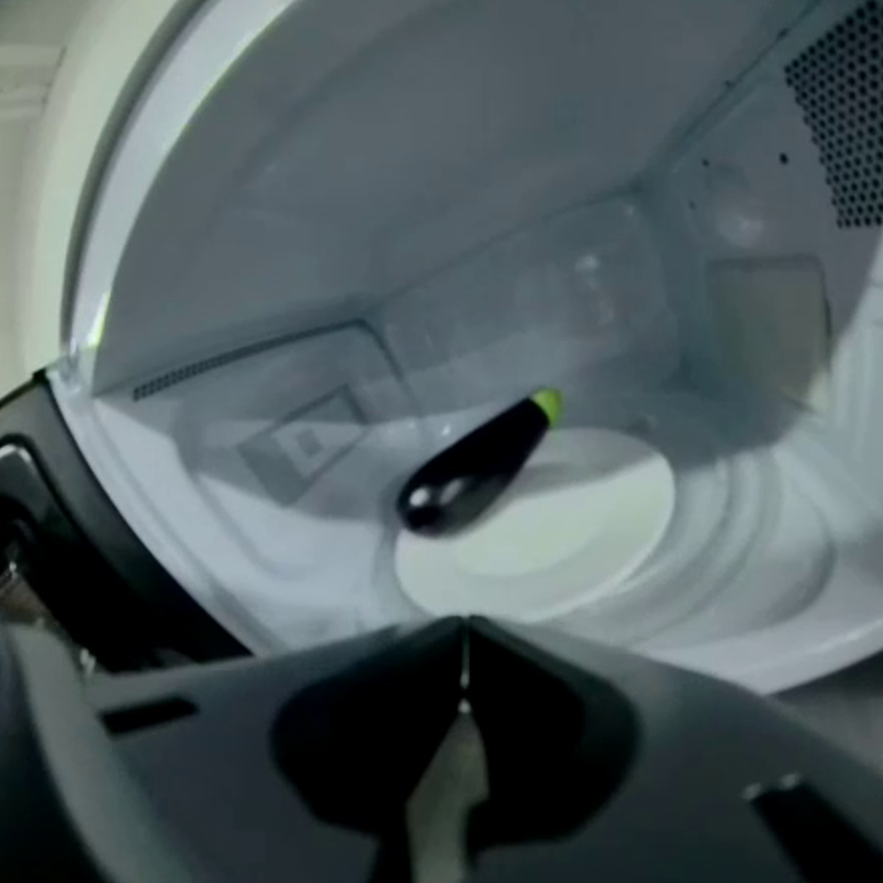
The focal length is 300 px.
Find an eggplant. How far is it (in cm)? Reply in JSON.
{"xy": [464, 478], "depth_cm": 17.0}
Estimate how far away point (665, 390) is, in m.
0.220
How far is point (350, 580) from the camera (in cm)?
18.4
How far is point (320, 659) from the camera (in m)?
0.061
